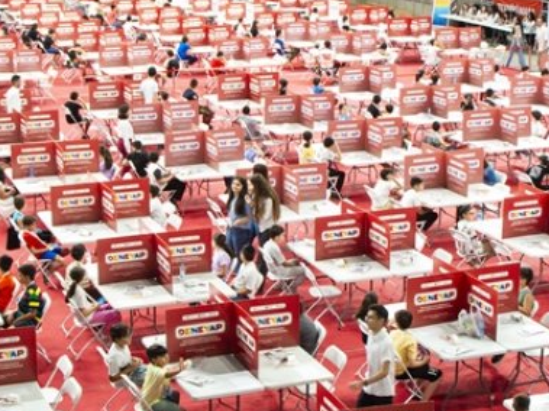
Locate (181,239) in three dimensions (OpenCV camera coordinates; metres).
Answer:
(-1.14, 0.42, 15.35)

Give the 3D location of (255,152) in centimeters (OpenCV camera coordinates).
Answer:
(-34, -92, 2191)

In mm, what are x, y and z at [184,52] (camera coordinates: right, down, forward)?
(-2369, -4016, 32919)

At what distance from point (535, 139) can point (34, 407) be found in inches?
549

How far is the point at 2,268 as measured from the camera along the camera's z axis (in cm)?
1462

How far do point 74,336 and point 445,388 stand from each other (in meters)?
4.70

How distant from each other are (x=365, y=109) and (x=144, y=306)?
13036 mm

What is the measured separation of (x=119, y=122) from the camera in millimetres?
23213

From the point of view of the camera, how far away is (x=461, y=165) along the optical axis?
765 inches

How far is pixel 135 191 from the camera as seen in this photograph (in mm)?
17546

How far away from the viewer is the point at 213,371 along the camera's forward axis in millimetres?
12874

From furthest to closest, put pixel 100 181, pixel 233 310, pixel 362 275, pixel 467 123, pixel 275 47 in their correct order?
pixel 275 47 > pixel 467 123 > pixel 100 181 > pixel 362 275 > pixel 233 310

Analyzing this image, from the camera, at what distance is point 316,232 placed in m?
16.3

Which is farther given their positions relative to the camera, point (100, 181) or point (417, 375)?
point (100, 181)

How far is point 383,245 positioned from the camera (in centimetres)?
1621

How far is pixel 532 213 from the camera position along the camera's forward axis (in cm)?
1756

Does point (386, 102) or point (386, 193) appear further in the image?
point (386, 102)

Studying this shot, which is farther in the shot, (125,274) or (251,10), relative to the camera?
(251,10)

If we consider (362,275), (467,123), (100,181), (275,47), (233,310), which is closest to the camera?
(233,310)

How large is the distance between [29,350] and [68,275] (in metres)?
3.11

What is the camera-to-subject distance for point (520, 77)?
91.6ft

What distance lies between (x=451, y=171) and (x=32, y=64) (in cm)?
1371

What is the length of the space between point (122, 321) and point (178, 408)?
3.35 metres
